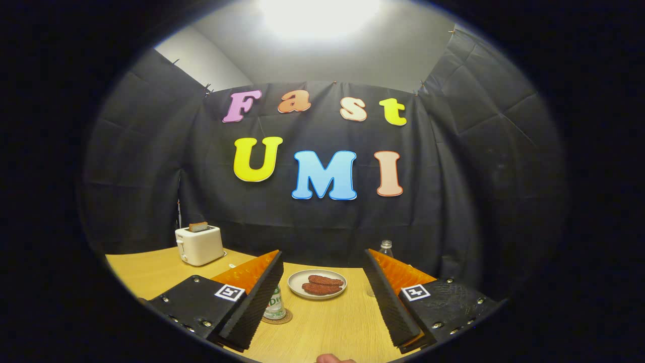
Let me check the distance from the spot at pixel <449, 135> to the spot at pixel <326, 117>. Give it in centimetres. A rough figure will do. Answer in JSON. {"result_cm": 75}
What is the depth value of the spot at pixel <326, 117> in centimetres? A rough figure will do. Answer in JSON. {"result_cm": 87}
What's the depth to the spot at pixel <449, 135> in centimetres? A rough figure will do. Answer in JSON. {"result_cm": 73}
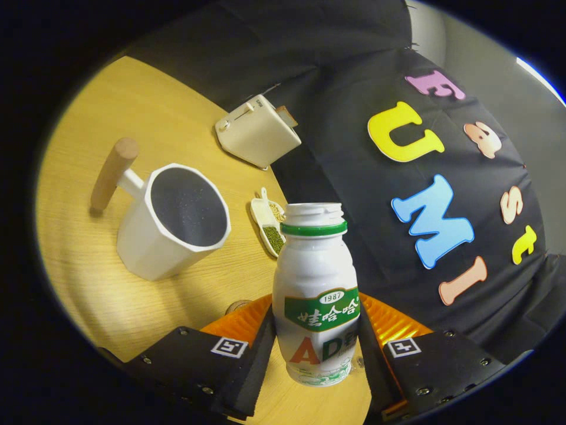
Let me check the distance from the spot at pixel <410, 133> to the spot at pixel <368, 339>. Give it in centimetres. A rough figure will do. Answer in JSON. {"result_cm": 80}
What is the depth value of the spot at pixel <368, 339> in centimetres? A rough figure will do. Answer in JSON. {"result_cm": 8}
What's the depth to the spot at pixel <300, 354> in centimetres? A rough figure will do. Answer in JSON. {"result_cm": 9}
